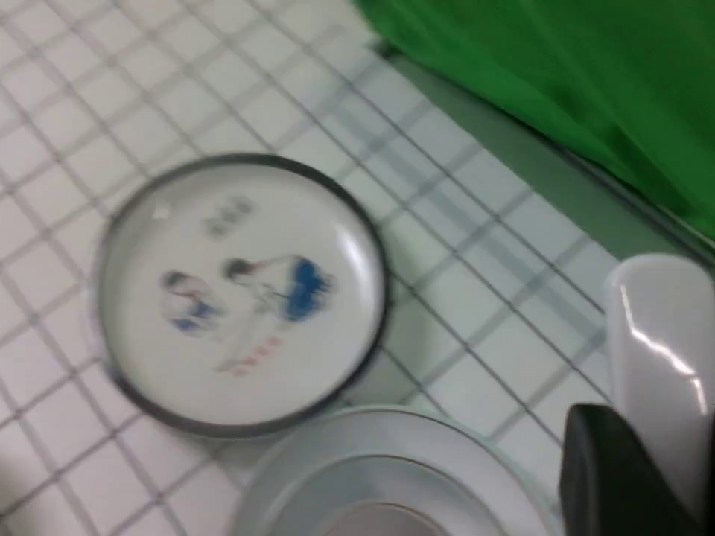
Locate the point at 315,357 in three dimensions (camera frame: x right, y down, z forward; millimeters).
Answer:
(-25, 53, 400)

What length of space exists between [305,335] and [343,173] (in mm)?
119

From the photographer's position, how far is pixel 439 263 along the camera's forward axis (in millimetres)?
428

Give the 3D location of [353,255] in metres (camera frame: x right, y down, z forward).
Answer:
(-0.003, -0.008, 0.425)

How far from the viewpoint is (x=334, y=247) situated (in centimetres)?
43.1

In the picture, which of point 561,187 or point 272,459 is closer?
point 272,459

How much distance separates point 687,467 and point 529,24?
15.38 inches

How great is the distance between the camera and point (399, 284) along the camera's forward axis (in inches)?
16.80

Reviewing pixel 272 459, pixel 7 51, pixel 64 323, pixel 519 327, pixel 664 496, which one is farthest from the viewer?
pixel 7 51

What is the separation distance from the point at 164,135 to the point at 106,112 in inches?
1.93

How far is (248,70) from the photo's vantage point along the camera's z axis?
50.2cm

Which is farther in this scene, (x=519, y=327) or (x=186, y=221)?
(x=186, y=221)

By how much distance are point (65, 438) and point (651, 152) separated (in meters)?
0.390

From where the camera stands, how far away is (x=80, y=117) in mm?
499

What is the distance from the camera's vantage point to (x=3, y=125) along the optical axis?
503 mm

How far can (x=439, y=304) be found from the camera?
0.417 meters

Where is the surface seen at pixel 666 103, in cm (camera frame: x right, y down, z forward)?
(17.9, -9.6, 38.4)

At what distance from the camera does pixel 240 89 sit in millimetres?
496

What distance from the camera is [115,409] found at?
1.355 feet

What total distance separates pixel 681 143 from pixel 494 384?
0.596 ft

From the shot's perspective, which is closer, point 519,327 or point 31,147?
point 519,327

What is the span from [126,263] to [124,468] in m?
0.127

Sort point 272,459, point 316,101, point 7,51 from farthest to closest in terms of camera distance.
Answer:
point 7,51, point 316,101, point 272,459
